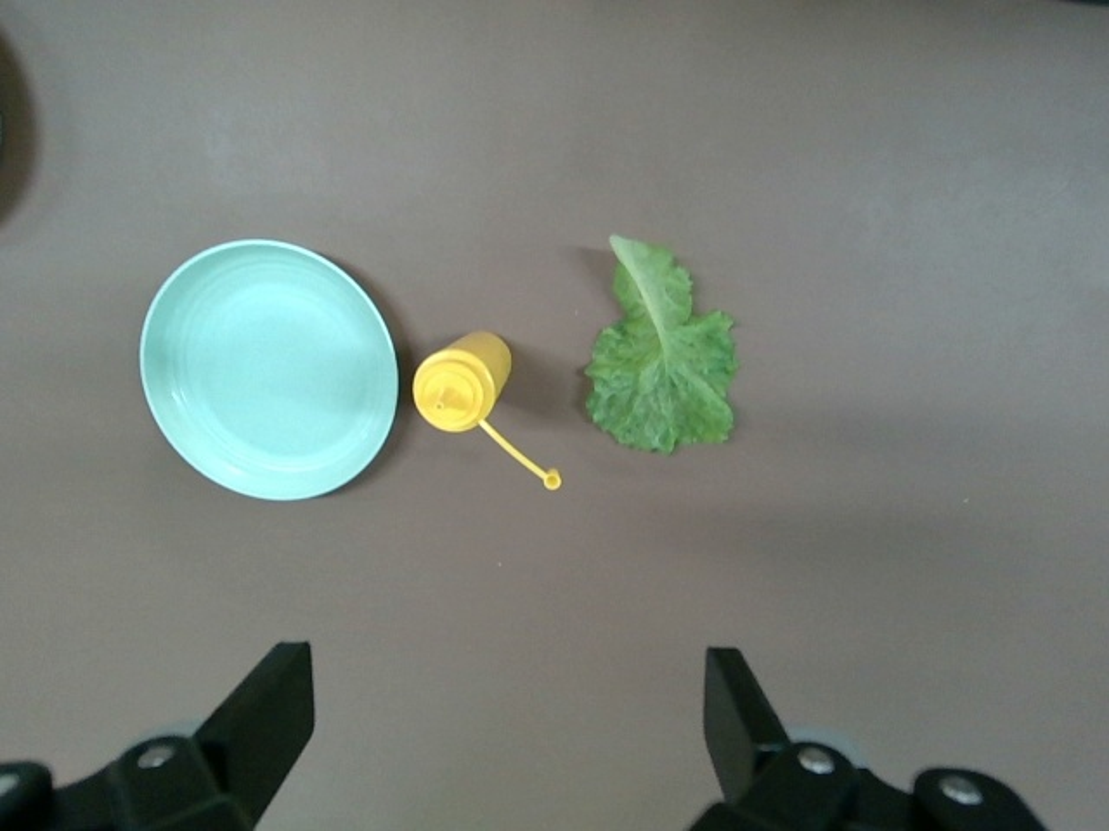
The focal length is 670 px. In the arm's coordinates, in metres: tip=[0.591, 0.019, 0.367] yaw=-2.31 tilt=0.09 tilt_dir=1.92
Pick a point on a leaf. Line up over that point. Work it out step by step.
Leaf: at (664, 364)
Going straight down, the gripper lands at: (560, 401)
Offset right in the picture ~ 0.079 m
Offset up in the picture ~ 0.031 m
Picture right, in the arm's axes = (cos(yaw), sin(yaw)) = (cos(-2.31), sin(-2.31)) = (-0.674, -0.739)
Picture up, in the arm's axes = (-sin(yaw), cos(yaw)) = (0.739, -0.674)
Move = offset right * picture right + offset up * picture up = 0.079 * (-0.674, -0.739) + 0.031 * (0.739, -0.674) = (-0.030, -0.079) m
New position = tip + move = (0.591, 0.019) + (-0.030, -0.079) = (0.561, -0.060) m
Length of the move = sqrt((-0.030)**2 + (-0.079)**2) = 0.085 m
Lined up before moving (within 0.02 m)? 0.085 >= 0.02, so no
